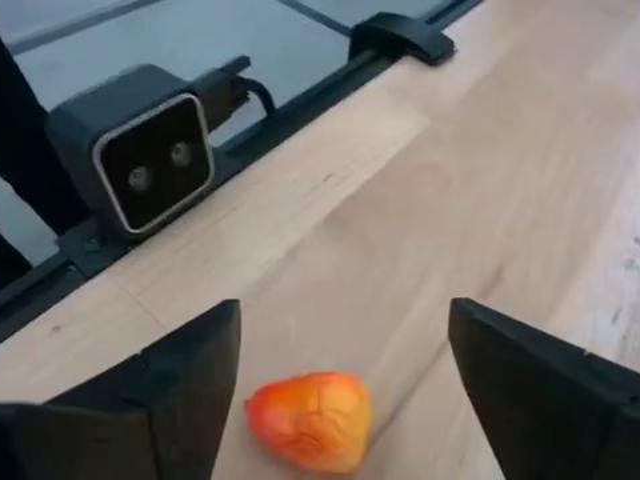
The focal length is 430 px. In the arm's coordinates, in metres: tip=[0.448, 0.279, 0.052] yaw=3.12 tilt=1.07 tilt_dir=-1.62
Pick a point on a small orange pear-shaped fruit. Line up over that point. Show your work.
Small orange pear-shaped fruit: pixel (310, 408)
Going straight down, the gripper lands at: (325, 382)
Offset right in the picture ≈ -0.008 m
Offset up in the picture ≈ -0.016 m
Picture right, in the arm's axes = (cos(yaw), sin(yaw)) = (cos(3.12), sin(3.12)) = (-1.000, 0.022)
Picture up, in the arm's axes = (-sin(yaw), cos(yaw)) = (-0.022, -1.000)
Move = offset right · picture right + offset up · picture up = -0.008 · (-1.000, 0.022) + (-0.016) · (-0.022, -1.000) = (0.008, 0.016) m
Target = tip + move = (0.448, 0.279) + (0.008, 0.016) = (0.456, 0.295) m
Length of the move = √(0.008² + 0.016²) = 0.018 m
Lined up already (within 0.02 m)? 0.018 < 0.02, so yes
